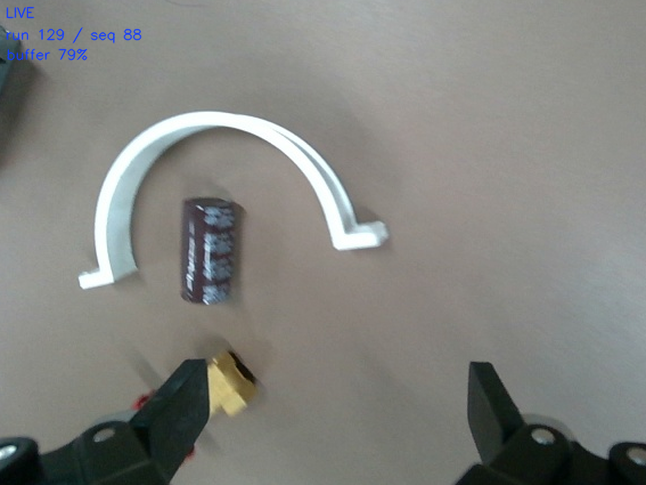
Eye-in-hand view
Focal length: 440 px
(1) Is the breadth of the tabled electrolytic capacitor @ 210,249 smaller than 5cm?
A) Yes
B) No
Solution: A) Yes
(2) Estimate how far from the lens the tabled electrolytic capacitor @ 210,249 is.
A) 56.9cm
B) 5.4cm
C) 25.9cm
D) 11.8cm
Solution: C) 25.9cm
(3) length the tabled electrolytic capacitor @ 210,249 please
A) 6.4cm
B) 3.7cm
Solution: A) 6.4cm
